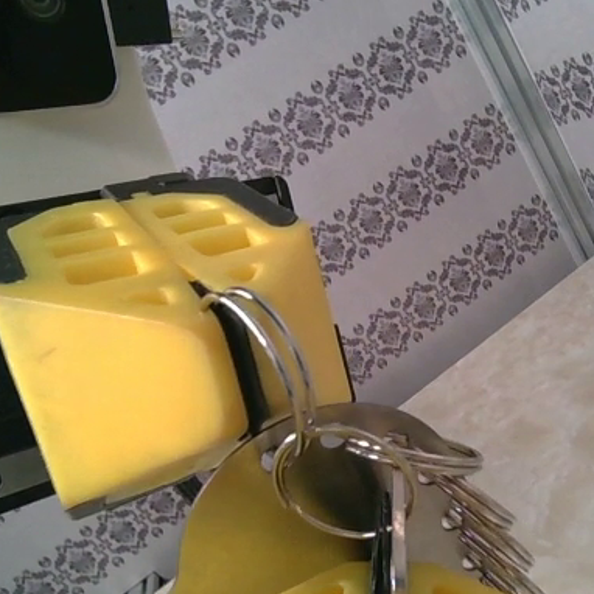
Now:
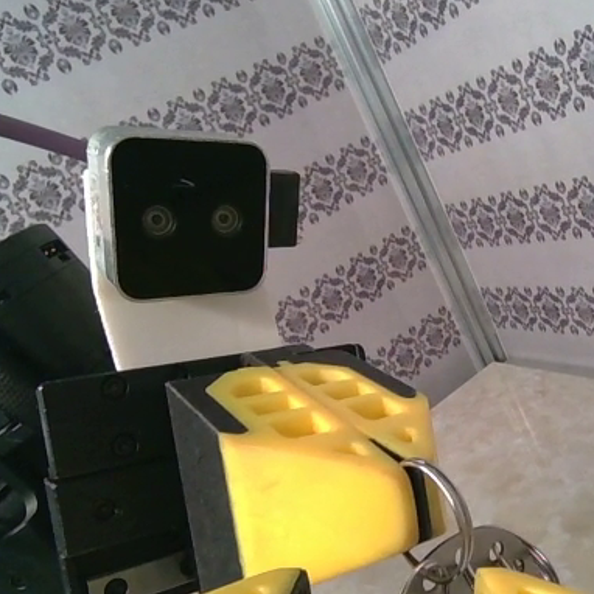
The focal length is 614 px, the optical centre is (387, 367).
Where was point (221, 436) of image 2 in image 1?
moved
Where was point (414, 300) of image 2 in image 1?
[503, 190]
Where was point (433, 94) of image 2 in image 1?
out of view
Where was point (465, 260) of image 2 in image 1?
[560, 138]
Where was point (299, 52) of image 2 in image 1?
out of view
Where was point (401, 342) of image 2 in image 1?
[490, 238]
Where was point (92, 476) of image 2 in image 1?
moved
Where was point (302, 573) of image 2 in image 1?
on the gripper
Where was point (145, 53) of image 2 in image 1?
out of view
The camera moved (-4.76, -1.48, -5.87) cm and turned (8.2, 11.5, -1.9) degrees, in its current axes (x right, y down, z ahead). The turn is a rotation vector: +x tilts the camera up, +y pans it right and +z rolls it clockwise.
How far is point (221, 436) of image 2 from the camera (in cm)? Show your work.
Match in image 1: it moved, so can't triangulate
Estimated depth ≈ 12.1 cm
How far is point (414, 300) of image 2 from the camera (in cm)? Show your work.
Match in image 1: (503, 190)
Lens distortion: small
Without the rotation = (503, 190) rotated by (-8.2, -11.5, 1.9) degrees = (381, 286)
Shift in x = 381 - 414 = -33 px
Pixels from centre = 381 - 387 = -6 px
Depth = (focal length × move right - pixels from centre × move ahead) / shift = (614 × (-4.76) - (-6) × (-5.87)) / (-33) = (-2922.64 - 35.22) / (-33) = -2957.86 / (-33) = 89.6 cm
